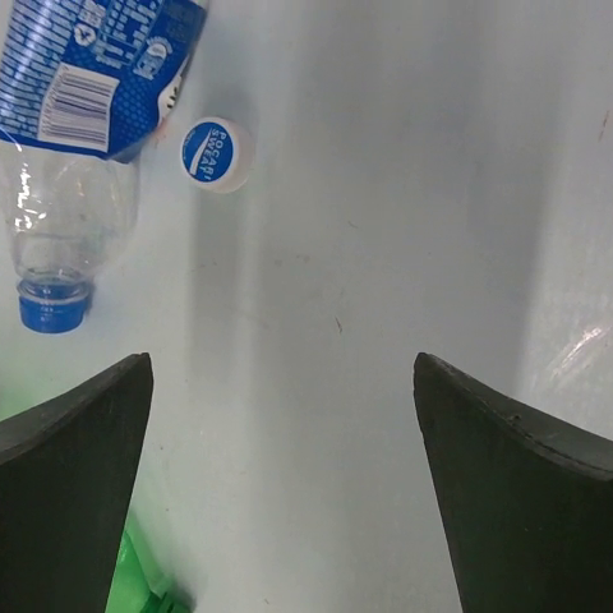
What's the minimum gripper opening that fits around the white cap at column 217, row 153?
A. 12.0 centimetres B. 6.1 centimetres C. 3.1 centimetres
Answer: C
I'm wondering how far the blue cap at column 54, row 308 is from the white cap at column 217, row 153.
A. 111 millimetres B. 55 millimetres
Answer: A
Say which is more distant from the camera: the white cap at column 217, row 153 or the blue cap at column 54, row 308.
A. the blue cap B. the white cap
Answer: A
